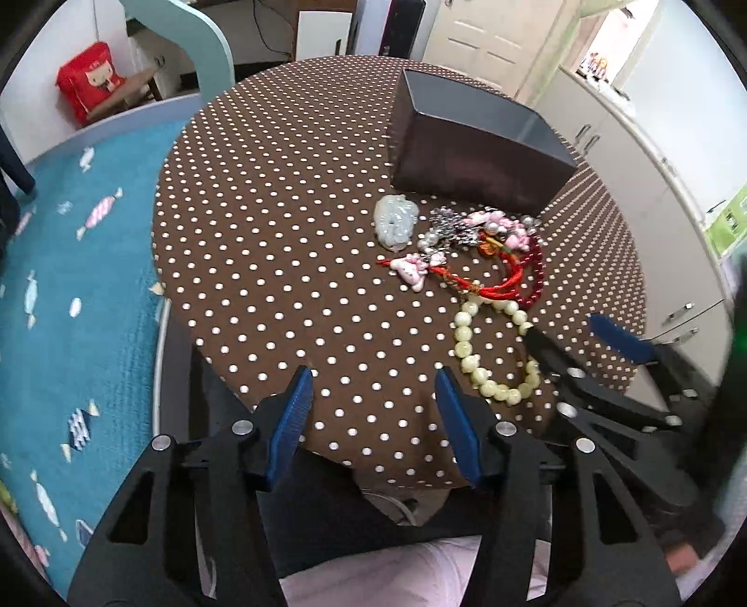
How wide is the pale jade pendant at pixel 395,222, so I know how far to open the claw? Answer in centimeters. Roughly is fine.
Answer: A gripper closing on the pale jade pendant at pixel 395,222 needs an opening of about 3 cm.
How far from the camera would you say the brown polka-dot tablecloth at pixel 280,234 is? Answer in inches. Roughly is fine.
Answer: Measured from the camera, the brown polka-dot tablecloth at pixel 280,234 is 7 in away.
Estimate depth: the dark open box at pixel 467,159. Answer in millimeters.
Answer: In camera coordinates, the dark open box at pixel 467,159 has a depth of 178 mm.
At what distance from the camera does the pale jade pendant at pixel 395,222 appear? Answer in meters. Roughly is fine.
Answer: The pale jade pendant at pixel 395,222 sits 0.19 m from the camera.
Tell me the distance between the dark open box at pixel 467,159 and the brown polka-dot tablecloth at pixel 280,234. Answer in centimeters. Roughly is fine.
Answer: Measured point to point, the dark open box at pixel 467,159 and the brown polka-dot tablecloth at pixel 280,234 are 14 cm apart.
